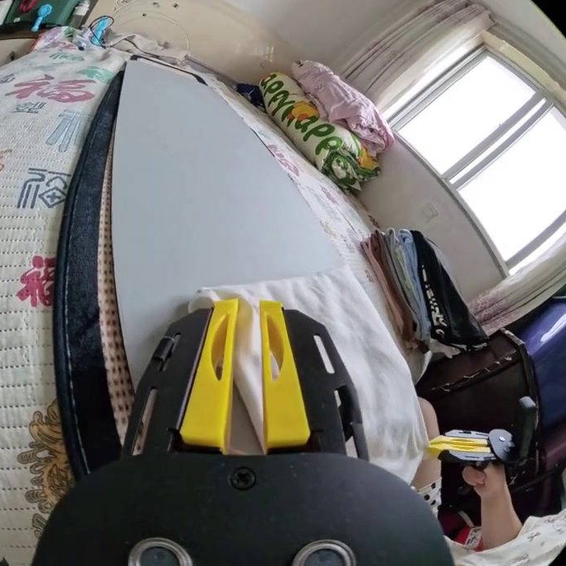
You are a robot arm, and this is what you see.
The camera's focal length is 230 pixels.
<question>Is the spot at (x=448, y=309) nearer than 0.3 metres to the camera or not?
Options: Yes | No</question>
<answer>No</answer>
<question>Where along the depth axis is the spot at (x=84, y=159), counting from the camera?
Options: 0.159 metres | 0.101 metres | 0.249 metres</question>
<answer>0.249 metres</answer>
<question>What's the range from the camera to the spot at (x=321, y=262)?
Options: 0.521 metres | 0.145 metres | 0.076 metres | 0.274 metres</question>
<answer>0.521 metres</answer>
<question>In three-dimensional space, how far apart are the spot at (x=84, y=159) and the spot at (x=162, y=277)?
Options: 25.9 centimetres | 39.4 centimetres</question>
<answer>25.9 centimetres</answer>
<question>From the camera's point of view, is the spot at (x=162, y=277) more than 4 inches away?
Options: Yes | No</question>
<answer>Yes</answer>
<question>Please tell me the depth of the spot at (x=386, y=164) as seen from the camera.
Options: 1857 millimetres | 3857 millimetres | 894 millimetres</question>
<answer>1857 millimetres</answer>
